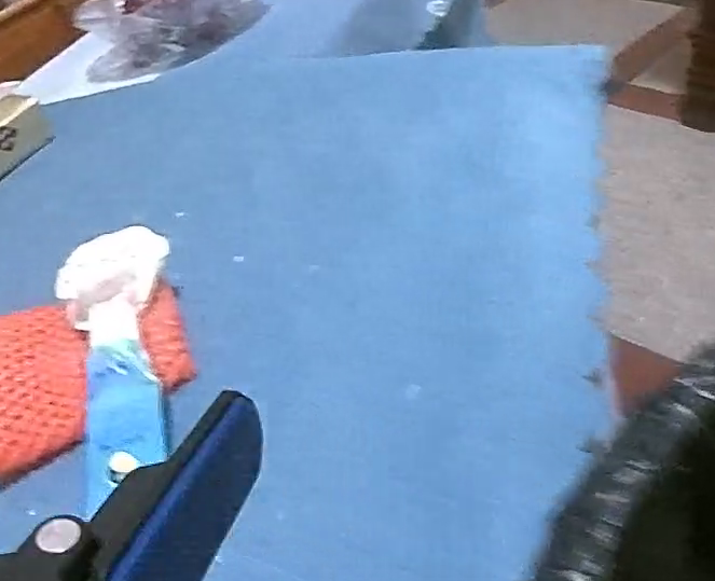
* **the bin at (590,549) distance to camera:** 180 millimetres
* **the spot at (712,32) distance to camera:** 1082 millimetres
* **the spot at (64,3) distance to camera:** 1318 millimetres
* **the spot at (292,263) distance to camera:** 382 millimetres
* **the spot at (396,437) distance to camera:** 274 millimetres
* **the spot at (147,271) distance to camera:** 352 millimetres
